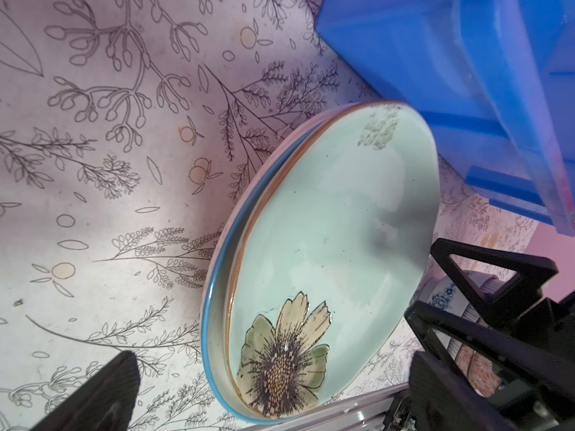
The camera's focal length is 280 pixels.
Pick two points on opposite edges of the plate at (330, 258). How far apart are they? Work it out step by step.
Real span ~ 18.0 cm
Edges: (254, 412), (405, 104)
Apparent span = sqrt((405 - 254)**2 + (412 - 104)**2) = 343 px
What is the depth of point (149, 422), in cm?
18.3
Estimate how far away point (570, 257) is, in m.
0.614
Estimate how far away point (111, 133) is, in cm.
12.2
